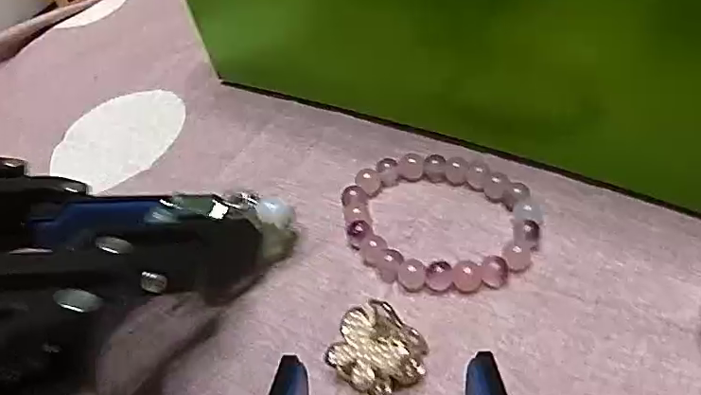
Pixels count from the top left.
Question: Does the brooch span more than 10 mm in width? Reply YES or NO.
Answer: YES.

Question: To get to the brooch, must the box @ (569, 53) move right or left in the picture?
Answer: left

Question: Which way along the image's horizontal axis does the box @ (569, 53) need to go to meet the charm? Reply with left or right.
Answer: left

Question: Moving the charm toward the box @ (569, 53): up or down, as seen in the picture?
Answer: up

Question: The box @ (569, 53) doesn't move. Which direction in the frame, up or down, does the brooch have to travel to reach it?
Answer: up

